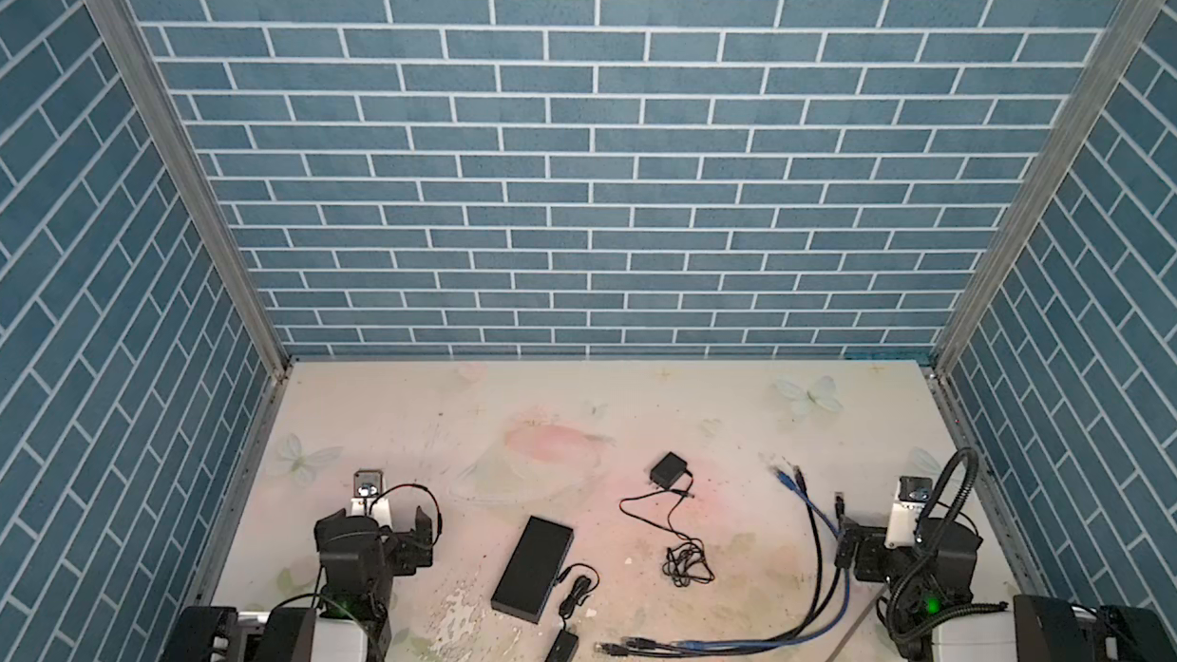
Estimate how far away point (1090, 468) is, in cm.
92.1
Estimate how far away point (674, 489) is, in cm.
106.5
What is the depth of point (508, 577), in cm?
95.1
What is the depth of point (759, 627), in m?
0.929
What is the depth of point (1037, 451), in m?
1.025
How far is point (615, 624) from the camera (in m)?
0.929
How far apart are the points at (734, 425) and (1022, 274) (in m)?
0.494
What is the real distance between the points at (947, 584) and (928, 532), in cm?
5.7
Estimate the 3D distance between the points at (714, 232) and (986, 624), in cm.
67.9
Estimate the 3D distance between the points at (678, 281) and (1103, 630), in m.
0.768
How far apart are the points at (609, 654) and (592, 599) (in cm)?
7.9
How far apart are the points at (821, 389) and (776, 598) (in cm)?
42.3
